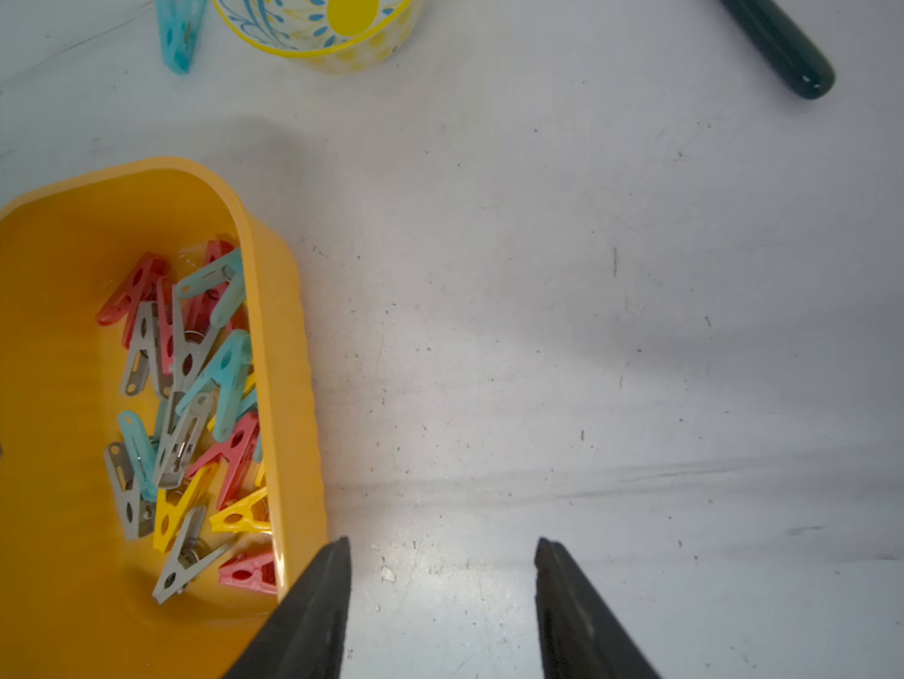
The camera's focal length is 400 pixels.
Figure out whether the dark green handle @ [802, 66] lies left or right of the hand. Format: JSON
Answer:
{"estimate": "right"}
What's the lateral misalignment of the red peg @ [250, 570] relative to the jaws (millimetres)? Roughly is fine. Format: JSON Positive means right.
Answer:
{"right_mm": -111}
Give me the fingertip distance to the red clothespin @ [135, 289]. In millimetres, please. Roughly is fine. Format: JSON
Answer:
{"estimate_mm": 258}
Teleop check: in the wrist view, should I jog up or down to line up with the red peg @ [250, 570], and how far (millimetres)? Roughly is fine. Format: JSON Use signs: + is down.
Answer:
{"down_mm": 122}
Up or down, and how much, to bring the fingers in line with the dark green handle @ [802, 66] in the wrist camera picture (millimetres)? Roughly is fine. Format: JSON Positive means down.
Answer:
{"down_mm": -111}
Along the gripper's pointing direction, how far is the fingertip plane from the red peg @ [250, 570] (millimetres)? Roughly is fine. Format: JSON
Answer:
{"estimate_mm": 82}
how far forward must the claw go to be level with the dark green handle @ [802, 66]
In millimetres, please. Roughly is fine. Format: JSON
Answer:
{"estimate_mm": 159}
